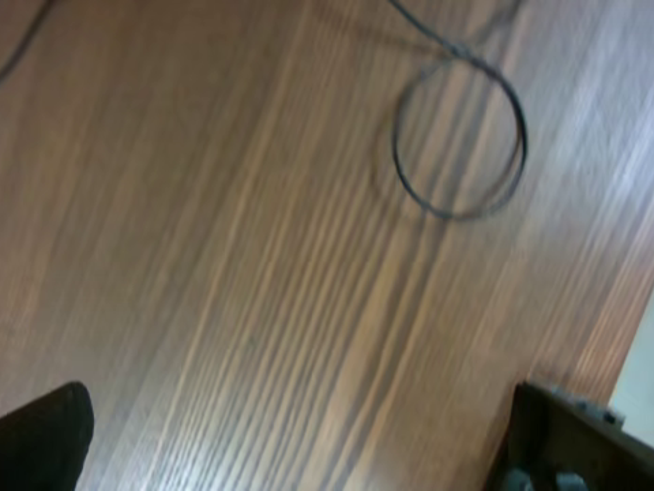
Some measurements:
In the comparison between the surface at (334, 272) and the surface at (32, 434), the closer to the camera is the surface at (32, 434).
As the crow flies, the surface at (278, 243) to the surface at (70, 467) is 23 cm.
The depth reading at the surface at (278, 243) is 31 cm.
